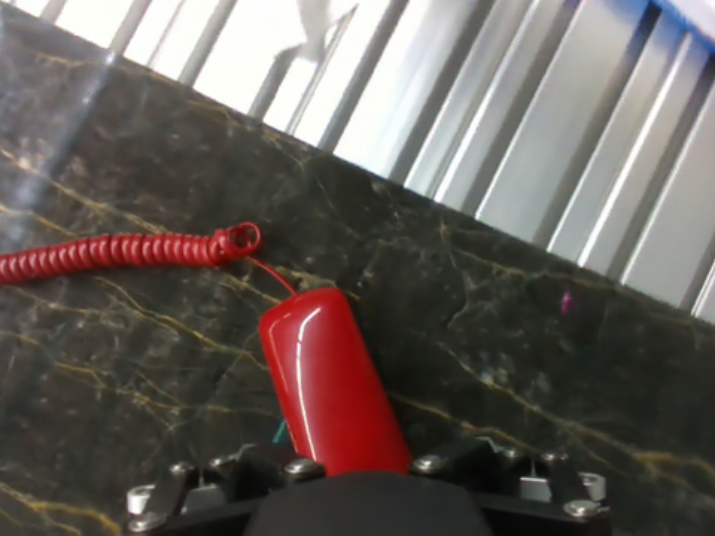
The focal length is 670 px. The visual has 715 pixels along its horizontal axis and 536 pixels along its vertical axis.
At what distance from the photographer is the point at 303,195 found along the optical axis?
346 mm

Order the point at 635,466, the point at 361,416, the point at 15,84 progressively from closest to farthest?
1. the point at 361,416
2. the point at 635,466
3. the point at 15,84

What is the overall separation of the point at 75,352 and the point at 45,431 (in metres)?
0.041

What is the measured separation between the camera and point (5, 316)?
34.7 cm

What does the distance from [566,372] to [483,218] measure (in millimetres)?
88

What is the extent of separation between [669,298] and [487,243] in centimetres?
9.5

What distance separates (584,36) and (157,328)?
26.7 centimetres

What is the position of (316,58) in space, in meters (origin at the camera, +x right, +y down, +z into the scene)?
(-0.021, -0.109, 0.351)

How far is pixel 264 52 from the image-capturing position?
0.352 meters

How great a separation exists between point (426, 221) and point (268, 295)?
8.9 cm

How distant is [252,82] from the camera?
1.154 feet

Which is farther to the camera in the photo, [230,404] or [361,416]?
[230,404]

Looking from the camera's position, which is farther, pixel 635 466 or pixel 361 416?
pixel 635 466

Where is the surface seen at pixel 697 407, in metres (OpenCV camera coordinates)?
(0.169, 0.069, 0.332)

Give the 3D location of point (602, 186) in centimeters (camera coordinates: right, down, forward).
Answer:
(12.6, -4.2, 34.2)

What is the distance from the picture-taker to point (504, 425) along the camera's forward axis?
0.334 meters

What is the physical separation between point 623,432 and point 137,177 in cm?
27.7

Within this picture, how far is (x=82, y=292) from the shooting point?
346 millimetres

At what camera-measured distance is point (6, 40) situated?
0.357 m

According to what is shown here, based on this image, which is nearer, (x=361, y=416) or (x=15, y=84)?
(x=361, y=416)

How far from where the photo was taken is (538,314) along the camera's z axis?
0.337 meters

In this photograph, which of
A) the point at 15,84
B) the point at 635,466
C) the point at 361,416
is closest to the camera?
the point at 361,416

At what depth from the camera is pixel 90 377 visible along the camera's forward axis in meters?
0.343
